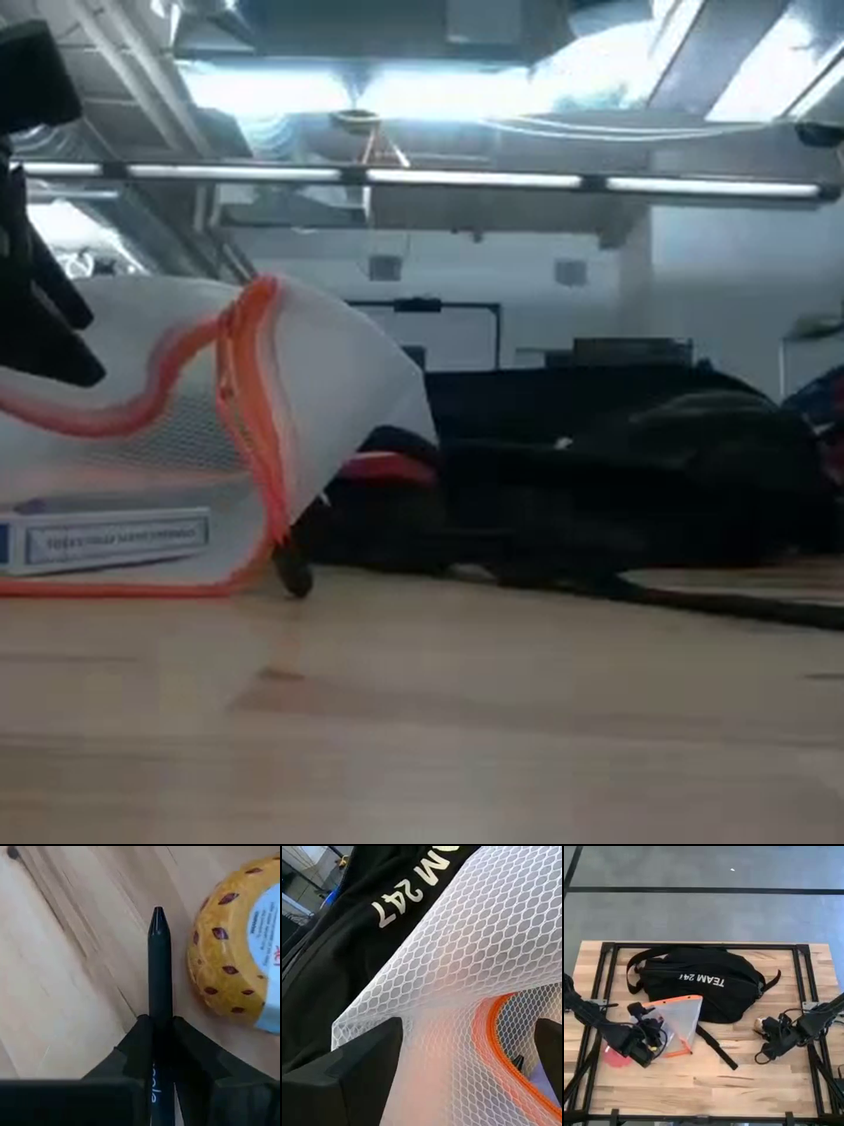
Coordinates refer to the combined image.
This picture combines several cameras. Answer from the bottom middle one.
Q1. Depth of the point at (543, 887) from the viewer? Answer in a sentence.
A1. The range from the camera to the point at (543, 887) is 4 inches.

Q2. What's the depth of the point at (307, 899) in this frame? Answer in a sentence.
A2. The image puts the point at (307, 899) at a depth of 133 inches.

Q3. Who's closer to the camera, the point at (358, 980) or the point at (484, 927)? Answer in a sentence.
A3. In this photo, of the point at (358, 980) and the point at (484, 927), the one closer to the camera is the point at (484, 927).

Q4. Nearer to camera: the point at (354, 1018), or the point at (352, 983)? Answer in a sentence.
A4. In the comparison between the point at (354, 1018) and the point at (352, 983), the closer to the camera is the point at (354, 1018).

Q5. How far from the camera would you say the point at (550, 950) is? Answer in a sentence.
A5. Along the camera's viewing axis, the point at (550, 950) is 4 inches out.

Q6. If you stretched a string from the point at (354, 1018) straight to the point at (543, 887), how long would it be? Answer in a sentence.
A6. As the crow flies, the point at (354, 1018) to the point at (543, 887) is 4 inches.

